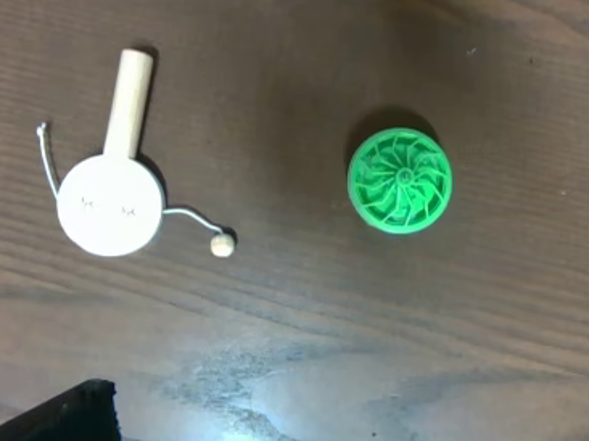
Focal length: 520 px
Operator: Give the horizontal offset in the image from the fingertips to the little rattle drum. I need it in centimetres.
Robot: 12.3 centimetres to the left
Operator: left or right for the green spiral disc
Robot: right
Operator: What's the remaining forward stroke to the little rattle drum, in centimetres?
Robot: 16.6 centimetres
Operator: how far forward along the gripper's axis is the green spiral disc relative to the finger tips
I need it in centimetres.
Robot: 16.5 centimetres
